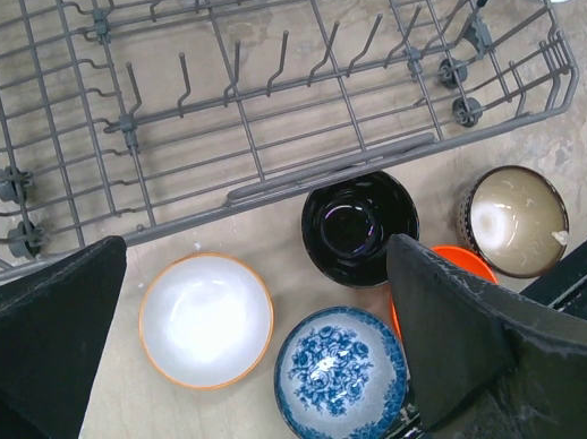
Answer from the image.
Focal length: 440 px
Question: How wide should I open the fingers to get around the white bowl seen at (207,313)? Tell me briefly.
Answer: I'd put it at 11.4 cm.

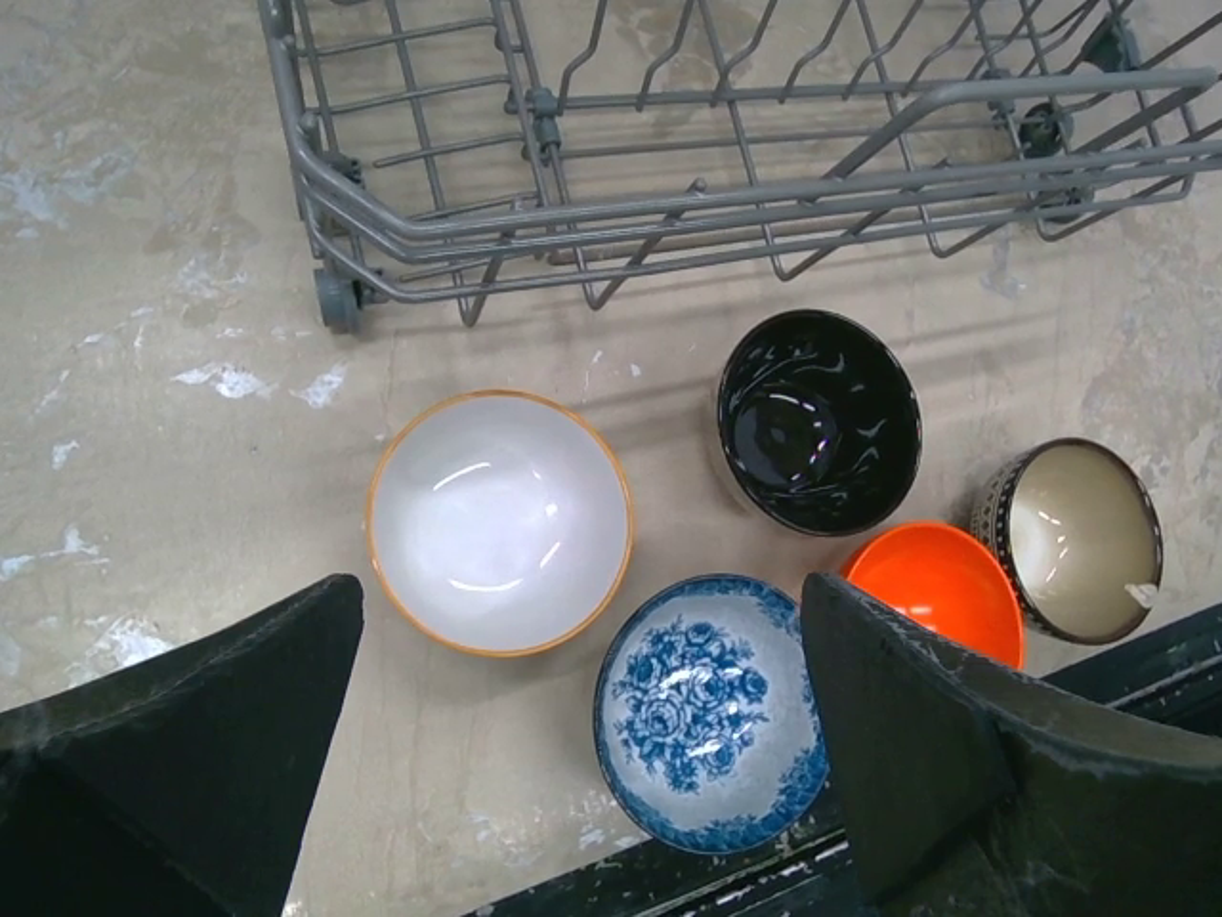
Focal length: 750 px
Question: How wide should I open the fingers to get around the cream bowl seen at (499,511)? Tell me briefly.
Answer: I'd put it at 11.2 cm.

